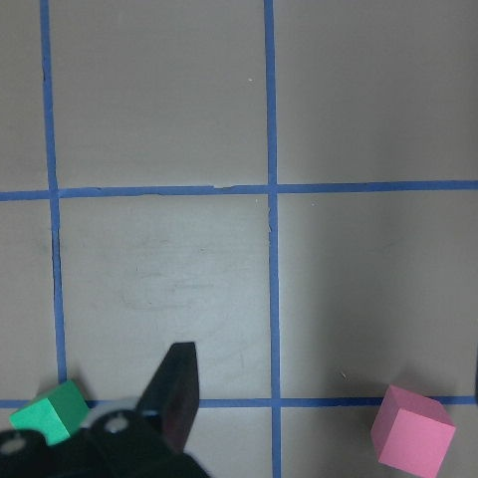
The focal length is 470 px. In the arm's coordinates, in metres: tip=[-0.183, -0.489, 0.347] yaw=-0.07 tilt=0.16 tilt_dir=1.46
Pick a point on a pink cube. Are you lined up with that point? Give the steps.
Pink cube: at (412, 428)
Where the gripper would land: (319, 257)
Offset right in the image ≈ 0.090 m
Offset up in the image ≈ -0.165 m
Image right, in the arm's axes = (cos(yaw), sin(yaw)) = (cos(-0.07), sin(-0.07)) = (0.998, -0.070)
Image up, in the arm's axes = (-sin(yaw), cos(yaw)) = (0.070, 0.998)
Move = offset right × image right + offset up × image up = 0.090 × (0.998, -0.070) + (-0.165) × (0.070, 0.998) = (0.078, -0.171) m
Target = tip + move = (-0.183, -0.489) + (0.078, -0.171) = (-0.105, -0.660) m
Length of the move = √(0.078² + (-0.171)²) = 0.188 m
Lined up (within 0.02 m)? 0.188 ≥ 0.02, so no
